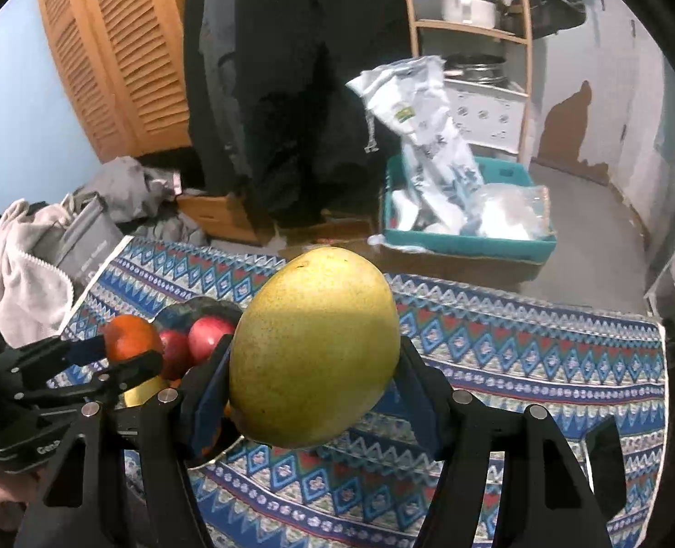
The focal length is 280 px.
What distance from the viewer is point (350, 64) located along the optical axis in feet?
1.394

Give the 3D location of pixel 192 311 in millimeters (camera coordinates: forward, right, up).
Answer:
(383, -218, -58)

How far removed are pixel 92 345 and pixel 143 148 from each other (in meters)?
0.912

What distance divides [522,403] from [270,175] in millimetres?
595

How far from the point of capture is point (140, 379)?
0.139 meters

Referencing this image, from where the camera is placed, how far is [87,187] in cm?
62.6

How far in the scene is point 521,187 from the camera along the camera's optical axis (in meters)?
0.406

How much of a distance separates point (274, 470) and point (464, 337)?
26.9 centimetres

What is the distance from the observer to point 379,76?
15.39 inches

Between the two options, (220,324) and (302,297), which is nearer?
(302,297)

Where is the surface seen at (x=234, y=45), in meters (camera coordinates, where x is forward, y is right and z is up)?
(0.377, -0.185, 0.437)

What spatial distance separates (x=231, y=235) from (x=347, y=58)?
737 mm

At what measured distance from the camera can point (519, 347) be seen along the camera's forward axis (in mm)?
301

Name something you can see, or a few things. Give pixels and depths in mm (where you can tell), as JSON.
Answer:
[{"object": "blue patterned cloth", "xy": [533, 362], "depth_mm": 288}, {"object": "bag", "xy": [53, 257]}, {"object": "large yellow-green mango", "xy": [315, 343], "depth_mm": 83}]

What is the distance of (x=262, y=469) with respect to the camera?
9.43 inches

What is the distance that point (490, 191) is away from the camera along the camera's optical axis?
0.458 metres

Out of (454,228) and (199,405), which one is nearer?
(199,405)

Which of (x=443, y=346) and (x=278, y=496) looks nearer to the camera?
(x=278, y=496)
